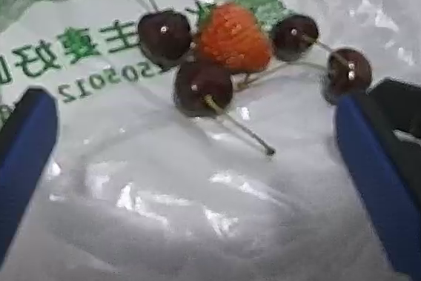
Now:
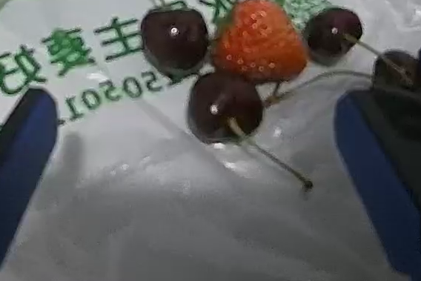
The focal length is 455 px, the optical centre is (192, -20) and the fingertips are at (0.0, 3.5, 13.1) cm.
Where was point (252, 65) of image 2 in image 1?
[225, 55]
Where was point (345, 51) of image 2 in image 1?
[303, 49]
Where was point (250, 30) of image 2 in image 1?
[223, 28]
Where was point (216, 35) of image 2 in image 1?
[197, 32]
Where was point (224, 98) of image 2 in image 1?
[202, 79]
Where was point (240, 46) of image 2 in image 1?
[216, 40]
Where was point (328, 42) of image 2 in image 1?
[290, 42]
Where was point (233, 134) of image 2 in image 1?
[210, 109]
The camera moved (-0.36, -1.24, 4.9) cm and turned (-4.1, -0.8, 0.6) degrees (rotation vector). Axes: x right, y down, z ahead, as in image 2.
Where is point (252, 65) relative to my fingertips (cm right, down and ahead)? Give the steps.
In image 1: (225, 55)
Lens distortion: small
With the camera's turn undone = (225, 55) rotated by (4.1, 0.8, -0.6) degrees = (232, 22)
Parallax in y = 22 - 65 = -43 px
Pixels from centre = 22 - (-20) = 42 px
Depth = (focal length * move down - pixels from centre * move ahead) / parallax = (455 * (-1.24) - 42 * 4.9) / (-43) = (-564.2 - 205.8) / (-43) = -770 / (-43) = 17.9 cm
Right of the camera = (x - centre x) * depth / focal length = (252 - 192) * 17.9 / 455 = 2.4 cm
Down from the camera = (y - centre y) * depth / focal length = (65 - (-20)) * 17.9 / 455 = 3.3 cm
Offset = (right, down, depth) - fingertips = (2.4, 3.3, 17.9) - (0.0, 3.5, 13.1) = (2.4, -0.2, 4.8) cm
Is that point where the fingertips would close? no
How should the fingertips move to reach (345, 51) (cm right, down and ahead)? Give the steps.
In image 1: (303, 49)
Lens distortion: small
With the camera's turn undone = (303, 49) rotated by (4.1, 0.8, -0.6) degrees = (309, 15)
Parallax in x = 309 - 345 = -36 px
Pixels from centre = 309 - 192 = 117 px
Depth = (focal length * move right - pixels from centre * move ahead) / parallax = (455 * (-0.36) - 117 * 4.9) / (-36) = (-163.8 - 573.3) / (-36) = -737.1 / (-36) = 20.5 cm
Right of the camera ≈ 7.2 cm
Down from the camera ≈ 3.4 cm
Offset = (right, down, depth) - fingertips = (7.2, 3.4, 20.5) - (0.0, 3.5, 13.1) = (7.2, -0.1, 7.4) cm
Is that point where the fingertips would close? no
